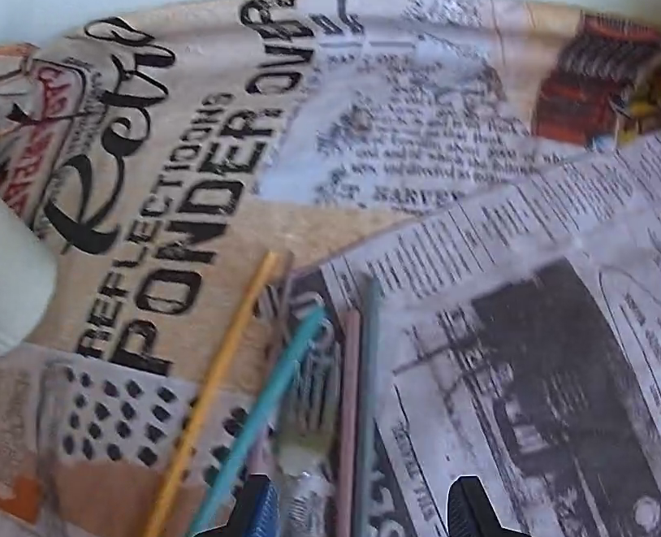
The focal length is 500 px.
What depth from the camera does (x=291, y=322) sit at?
0.232 meters

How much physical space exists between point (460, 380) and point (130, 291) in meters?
0.182

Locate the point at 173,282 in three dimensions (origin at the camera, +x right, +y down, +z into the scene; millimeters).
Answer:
(-84, 5, 262)

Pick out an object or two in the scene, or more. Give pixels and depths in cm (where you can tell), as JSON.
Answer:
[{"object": "yellow chopstick", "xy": [192, 427], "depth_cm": 21.2}, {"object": "clear-handled fork", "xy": [304, 433]}, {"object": "teal chopstick", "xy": [259, 425], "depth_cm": 20.7}, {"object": "grey-green stick", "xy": [365, 522], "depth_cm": 17.5}]

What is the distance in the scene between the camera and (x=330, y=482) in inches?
7.38

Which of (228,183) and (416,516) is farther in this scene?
(228,183)

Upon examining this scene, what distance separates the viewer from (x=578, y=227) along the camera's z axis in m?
0.230

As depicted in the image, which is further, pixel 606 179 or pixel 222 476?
pixel 606 179

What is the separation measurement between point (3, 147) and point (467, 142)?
16.70 inches

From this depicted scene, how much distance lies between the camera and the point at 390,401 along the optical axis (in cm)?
20.1

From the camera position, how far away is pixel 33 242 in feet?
0.893

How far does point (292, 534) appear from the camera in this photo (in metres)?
0.179

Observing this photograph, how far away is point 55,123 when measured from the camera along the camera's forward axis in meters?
0.401

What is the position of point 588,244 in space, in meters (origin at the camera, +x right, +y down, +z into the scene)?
(0.125, -0.016, 0.223)

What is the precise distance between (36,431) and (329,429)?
0.546 feet

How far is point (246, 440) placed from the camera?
205mm

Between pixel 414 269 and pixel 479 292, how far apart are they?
0.107 feet

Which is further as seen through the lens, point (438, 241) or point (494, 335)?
point (438, 241)
